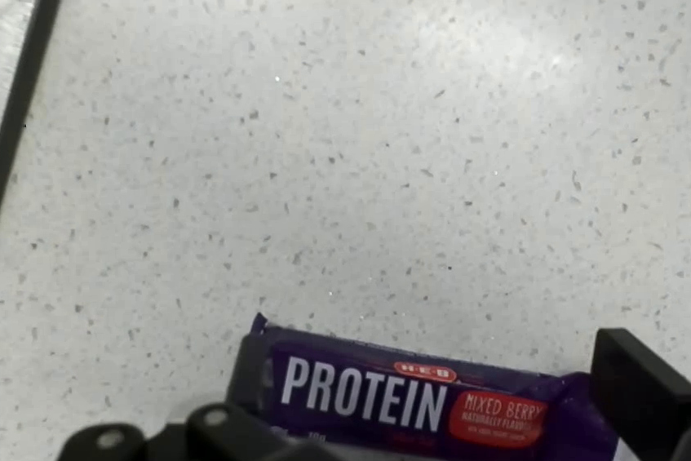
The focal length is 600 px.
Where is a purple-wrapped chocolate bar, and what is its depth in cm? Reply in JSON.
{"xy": [504, 421], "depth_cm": 21.0}
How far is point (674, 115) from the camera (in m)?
0.21
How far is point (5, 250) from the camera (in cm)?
21.7
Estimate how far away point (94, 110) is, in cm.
20.8
